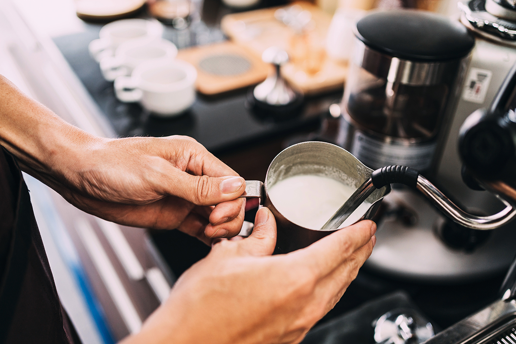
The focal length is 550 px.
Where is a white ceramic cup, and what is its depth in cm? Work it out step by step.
Location: (159, 87)
Opposite edges: (114, 87), (194, 85)
Apparent size = √((194 − 114)² + (87 − 85)²) = 80 px
Real size ≈ 12.3 cm
Depth = focal length × real size / apparent size = 550 × 12.3 / 80 = 84.6 cm
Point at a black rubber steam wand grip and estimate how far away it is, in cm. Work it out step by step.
Location: (394, 176)
Opposite edges: (371, 176), (418, 175)
Apparent size = √((418 − 371)² + (176 − 175)²) = 47 px
Real size ≈ 3.9 cm
Depth = focal length × real size / apparent size = 550 × 3.9 / 47 = 45.6 cm
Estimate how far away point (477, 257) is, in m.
0.644
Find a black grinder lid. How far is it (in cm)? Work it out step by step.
Location: (415, 35)
Opposite edges: (356, 27), (474, 44)
Apparent size = √((474 − 356)² + (44 − 27)²) = 119 px
Real size ≈ 12.5 cm
Depth = focal length × real size / apparent size = 550 × 12.5 / 119 = 57.8 cm
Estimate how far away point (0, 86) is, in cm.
53.5
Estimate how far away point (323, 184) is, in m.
0.536
